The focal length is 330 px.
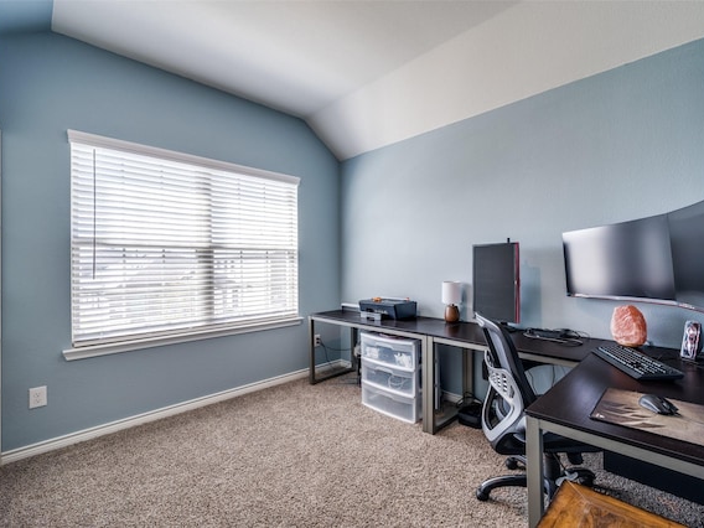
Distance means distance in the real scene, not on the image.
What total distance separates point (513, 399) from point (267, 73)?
281 centimetres

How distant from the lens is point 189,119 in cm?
277

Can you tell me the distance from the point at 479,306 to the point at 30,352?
116 inches

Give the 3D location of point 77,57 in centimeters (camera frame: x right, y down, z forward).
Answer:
(-181, -137, 230)

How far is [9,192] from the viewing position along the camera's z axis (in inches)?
82.2

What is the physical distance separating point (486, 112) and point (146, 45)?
248 centimetres

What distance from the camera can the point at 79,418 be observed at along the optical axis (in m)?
2.29

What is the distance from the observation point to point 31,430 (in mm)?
2147

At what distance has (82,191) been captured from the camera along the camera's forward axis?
7.68 feet

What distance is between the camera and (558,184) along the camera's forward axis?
87.6 inches

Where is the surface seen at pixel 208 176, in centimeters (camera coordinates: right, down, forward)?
(-121, -75, 291)

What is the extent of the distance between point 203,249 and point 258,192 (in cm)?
75

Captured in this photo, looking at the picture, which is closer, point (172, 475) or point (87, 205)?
point (172, 475)

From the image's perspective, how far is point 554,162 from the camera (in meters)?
2.24

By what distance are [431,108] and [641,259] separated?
1.86 meters

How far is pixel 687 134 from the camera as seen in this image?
1.75 m

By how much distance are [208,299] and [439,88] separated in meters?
2.55

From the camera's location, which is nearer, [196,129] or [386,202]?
[196,129]

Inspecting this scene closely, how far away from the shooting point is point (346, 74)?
272 centimetres

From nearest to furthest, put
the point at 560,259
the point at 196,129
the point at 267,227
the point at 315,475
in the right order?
the point at 315,475, the point at 560,259, the point at 196,129, the point at 267,227

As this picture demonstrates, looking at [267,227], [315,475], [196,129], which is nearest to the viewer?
[315,475]

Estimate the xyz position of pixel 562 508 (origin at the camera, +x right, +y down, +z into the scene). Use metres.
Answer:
(0.52, 0.61, 0.81)
